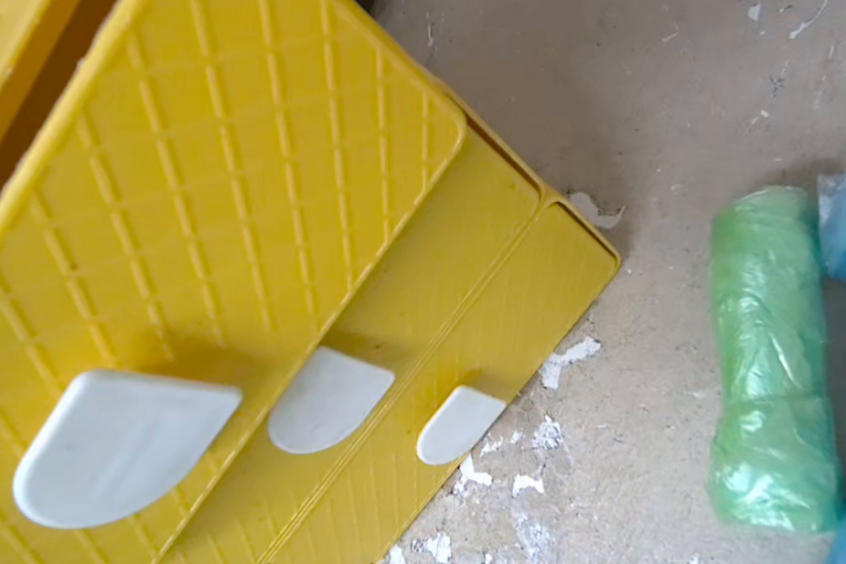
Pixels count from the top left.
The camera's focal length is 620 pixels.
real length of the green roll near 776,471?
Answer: 105 millimetres.
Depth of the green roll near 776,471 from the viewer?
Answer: 192 millimetres.
